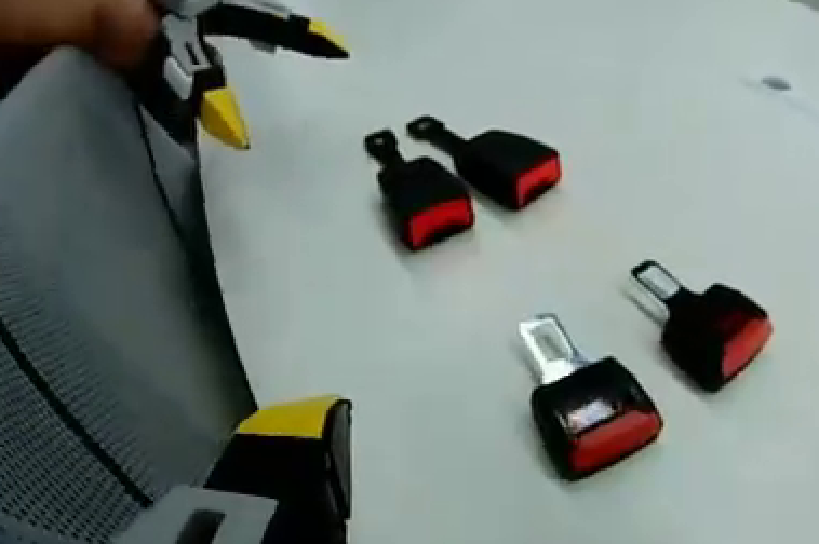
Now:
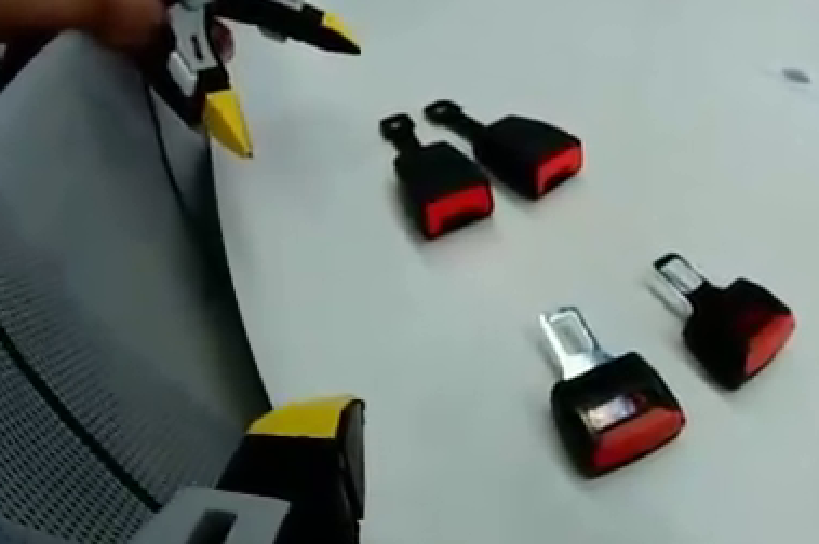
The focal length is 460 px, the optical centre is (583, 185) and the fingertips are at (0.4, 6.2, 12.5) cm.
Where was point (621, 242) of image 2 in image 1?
[600, 251]
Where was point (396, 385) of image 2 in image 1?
[385, 392]
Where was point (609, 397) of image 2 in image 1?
[587, 401]
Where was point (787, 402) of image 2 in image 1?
[766, 404]
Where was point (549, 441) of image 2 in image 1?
[532, 445]
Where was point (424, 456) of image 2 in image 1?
[412, 461]
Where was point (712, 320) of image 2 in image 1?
[688, 325]
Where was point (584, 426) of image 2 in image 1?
[563, 429]
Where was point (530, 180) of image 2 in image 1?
[511, 192]
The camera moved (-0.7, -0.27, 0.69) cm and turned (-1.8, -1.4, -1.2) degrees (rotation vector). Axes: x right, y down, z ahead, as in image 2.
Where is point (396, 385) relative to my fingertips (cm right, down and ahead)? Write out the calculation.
Match in image 1: (385, 392)
Lens distortion: too large to triangulate
Estimated depth ≈ 20.6 cm
Right of the camera ≈ -9.6 cm
Down from the camera ≈ 10.3 cm
From the fingertips = (right, down, depth) - fingertips = (-9.6, 10.3, 20.6) - (0.4, 6.2, 12.5) = (-10.0, 4.1, 8.1) cm
Between the fingers? no
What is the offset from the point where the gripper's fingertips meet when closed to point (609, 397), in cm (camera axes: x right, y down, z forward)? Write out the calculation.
Match in image 1: (587, 401)
Lens distortion: too large to triangulate
Estimated depth ≈ 18.6 cm
Right of the camera ≈ 1.1 cm
Down from the camera ≈ 9.3 cm
From the fingertips = (right, down, depth) - fingertips = (1.1, 9.3, 18.6) - (0.4, 6.2, 12.5) = (0.7, 3.1, 6.1) cm
Between the fingers? no
